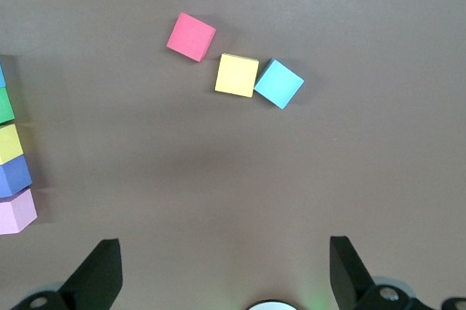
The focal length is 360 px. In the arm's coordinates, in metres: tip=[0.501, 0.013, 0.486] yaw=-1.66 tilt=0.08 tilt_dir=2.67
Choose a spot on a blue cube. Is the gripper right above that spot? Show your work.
Blue cube: at (278, 83)
Going straight down, the gripper lands at: (249, 96)
Offset right in the picture ≈ 0.051 m
Offset up in the picture ≈ 0.029 m
Picture right, in the arm's axes = (cos(yaw), sin(yaw)) = (cos(-1.66), sin(-1.66)) = (-0.089, -0.996)
Picture up, in the arm's axes = (-sin(yaw), cos(yaw)) = (0.996, -0.089)
Move = offset right · picture right + offset up · picture up = 0.051 · (-0.089, -0.996) + 0.029 · (0.996, -0.089) = (0.024, -0.053) m
Goal = tip + move = (0.501, 0.013) + (0.024, -0.053) = (0.525, -0.040) m
Length of the move = √(0.024² + (-0.053)²) = 0.058 m
Lined up (within 0.02 m)? 0.058 ≥ 0.02, so no
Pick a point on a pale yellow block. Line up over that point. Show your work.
Pale yellow block: at (238, 71)
Going straight down, the gripper lands at: (249, 96)
Offset right in the picture ≈ -0.015 m
Offset up in the picture ≈ 0.049 m
Picture right, in the arm's axes = (cos(yaw), sin(yaw)) = (cos(-1.66), sin(-1.66)) = (-0.089, -0.996)
Picture up, in the arm's axes = (-sin(yaw), cos(yaw)) = (0.996, -0.089)
Move = offset right · picture right + offset up · picture up = -0.015 · (-0.089, -0.996) + 0.049 · (0.996, -0.089) = (0.050, 0.011) m
Goal = tip + move = (0.501, 0.013) + (0.050, 0.011) = (0.551, 0.024) m
Length of the move = √(0.050² + 0.011²) = 0.051 m
Already lined up (within 0.02 m)? 0.051 ≥ 0.02, so no
